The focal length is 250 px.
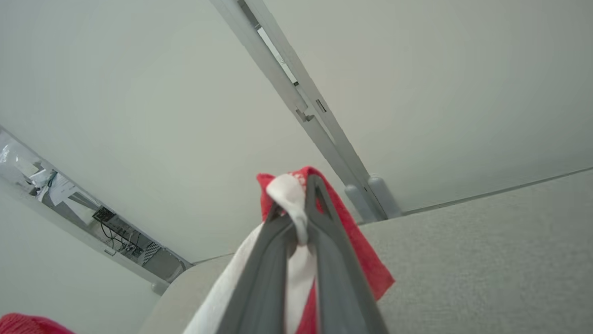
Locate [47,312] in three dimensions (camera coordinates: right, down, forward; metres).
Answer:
(-0.753, 0.442, 0.710)

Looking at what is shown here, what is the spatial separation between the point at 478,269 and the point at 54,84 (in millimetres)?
1089

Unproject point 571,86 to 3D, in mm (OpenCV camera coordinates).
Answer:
(502, -147, 434)

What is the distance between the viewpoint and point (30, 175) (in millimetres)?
996

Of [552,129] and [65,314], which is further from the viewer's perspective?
[65,314]

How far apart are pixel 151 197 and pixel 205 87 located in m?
0.593

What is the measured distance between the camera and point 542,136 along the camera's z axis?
50.3 centimetres

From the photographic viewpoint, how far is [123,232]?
1604 mm

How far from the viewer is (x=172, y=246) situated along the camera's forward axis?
1196 millimetres

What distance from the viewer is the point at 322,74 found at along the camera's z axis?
53.0cm

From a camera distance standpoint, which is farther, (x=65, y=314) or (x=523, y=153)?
(x=65, y=314)

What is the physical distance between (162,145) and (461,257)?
80.2 centimetres

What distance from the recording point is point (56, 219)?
77.5 centimetres

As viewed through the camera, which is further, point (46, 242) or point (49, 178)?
point (49, 178)

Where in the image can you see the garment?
(366, 266)

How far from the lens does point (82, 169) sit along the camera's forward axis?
956 millimetres

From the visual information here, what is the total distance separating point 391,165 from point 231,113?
43.1 centimetres

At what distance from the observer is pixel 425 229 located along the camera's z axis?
0.372 meters

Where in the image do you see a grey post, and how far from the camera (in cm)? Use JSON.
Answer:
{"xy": [298, 97], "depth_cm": 57.8}
